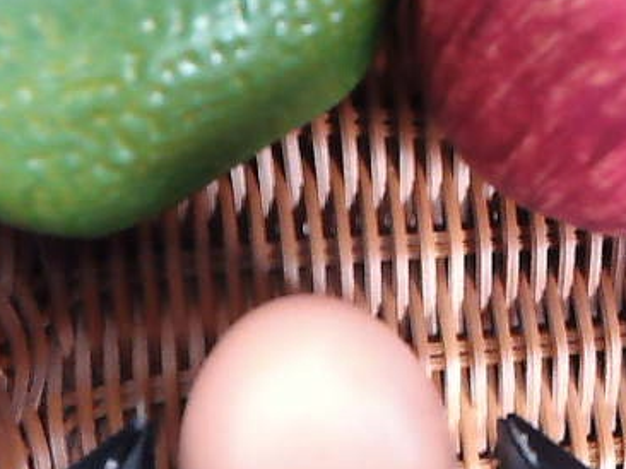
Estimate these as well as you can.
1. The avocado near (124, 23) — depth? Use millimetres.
91 millimetres from the camera.
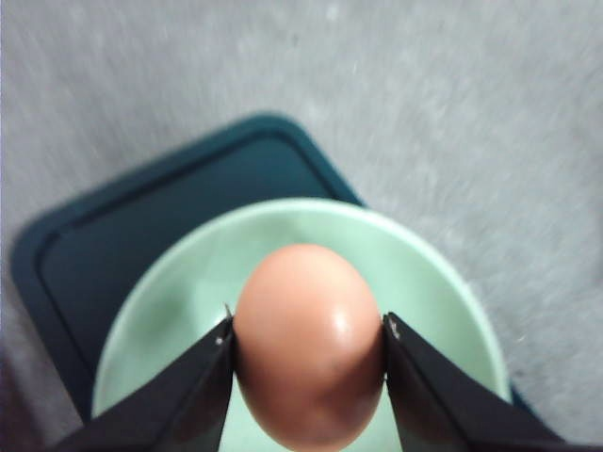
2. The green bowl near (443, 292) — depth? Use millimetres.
165 millimetres from the camera.
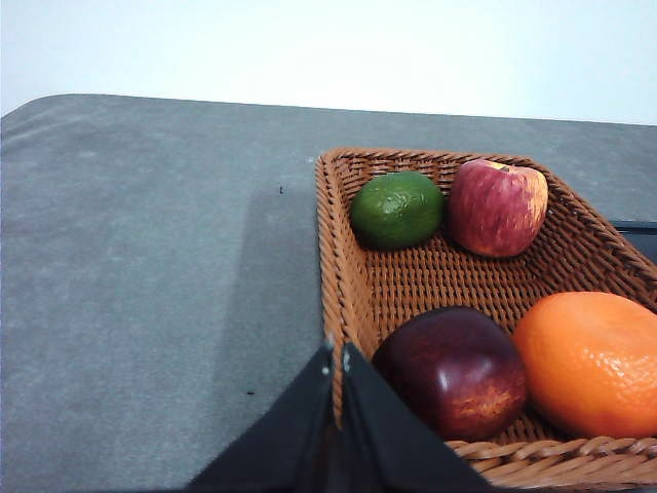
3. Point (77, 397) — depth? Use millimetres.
246 millimetres from the camera.
